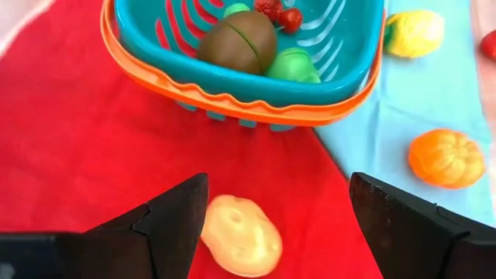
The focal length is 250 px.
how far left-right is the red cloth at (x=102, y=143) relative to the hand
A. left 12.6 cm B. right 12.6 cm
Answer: A. left 12.6 cm
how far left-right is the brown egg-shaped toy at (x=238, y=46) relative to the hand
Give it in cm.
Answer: left 1.9 cm
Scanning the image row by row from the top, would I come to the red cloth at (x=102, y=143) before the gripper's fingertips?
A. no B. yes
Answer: B. yes
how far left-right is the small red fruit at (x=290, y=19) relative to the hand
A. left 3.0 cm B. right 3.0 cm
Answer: B. right 3.0 cm
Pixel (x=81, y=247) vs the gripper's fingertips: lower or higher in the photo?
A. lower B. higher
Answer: A. lower
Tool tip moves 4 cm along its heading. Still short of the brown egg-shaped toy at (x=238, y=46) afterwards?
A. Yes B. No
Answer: A. Yes
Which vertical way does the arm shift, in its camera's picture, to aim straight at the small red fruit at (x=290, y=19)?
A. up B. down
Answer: A. up
